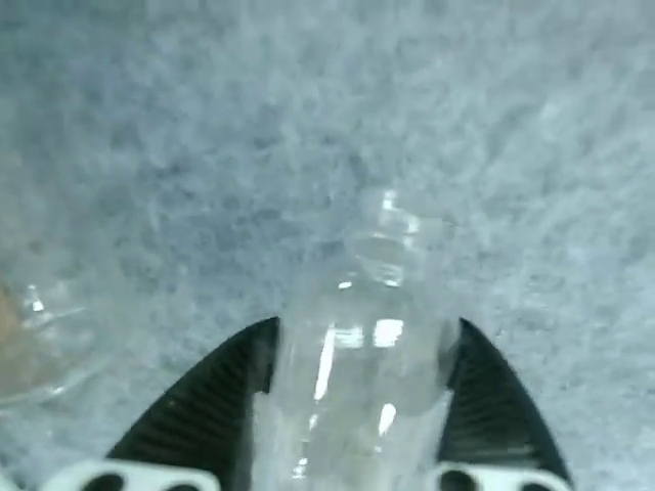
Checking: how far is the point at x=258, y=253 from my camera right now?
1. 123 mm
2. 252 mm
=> 1. 123 mm
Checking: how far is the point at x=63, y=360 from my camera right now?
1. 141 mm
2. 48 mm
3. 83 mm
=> 1. 141 mm
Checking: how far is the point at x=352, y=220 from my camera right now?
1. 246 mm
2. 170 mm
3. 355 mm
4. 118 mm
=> 4. 118 mm
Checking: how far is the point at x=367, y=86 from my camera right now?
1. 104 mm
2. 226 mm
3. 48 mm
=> 1. 104 mm
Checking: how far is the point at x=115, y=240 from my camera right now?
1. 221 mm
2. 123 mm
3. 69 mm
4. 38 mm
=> 2. 123 mm
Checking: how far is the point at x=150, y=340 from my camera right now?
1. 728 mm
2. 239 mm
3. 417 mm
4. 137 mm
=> 4. 137 mm
